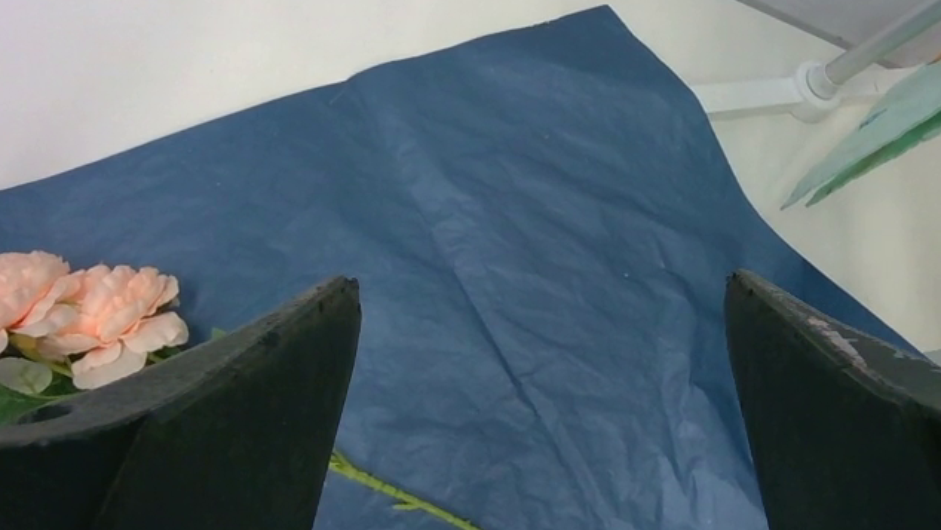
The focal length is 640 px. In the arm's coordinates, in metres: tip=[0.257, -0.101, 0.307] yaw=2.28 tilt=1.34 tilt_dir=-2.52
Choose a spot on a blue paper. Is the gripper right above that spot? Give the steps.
Blue paper: at (499, 177)
Where the gripper would land: (375, 430)
Gap right in the picture ≈ 0.074 m
Gap up in the picture ≈ 0.188 m
Picture right, in the arm's axes = (cos(yaw), sin(yaw)) = (cos(2.28), sin(2.28)) = (-0.651, 0.759)
Picture up, in the arm's axes = (-sin(yaw), cos(yaw)) = (-0.759, -0.651)
Move = gap right * picture right + gap up * picture up = 0.074 * (-0.651, 0.759) + 0.188 * (-0.759, -0.651) = (-0.191, -0.066) m
Target = tip + move = (0.257, -0.101) + (-0.191, -0.066) = (0.066, -0.167) m
Length of the move = sqrt((-0.191)^2 + (-0.066)^2) = 0.202 m
Lined up (within 0.02 m)? 0.202 >= 0.02, so no
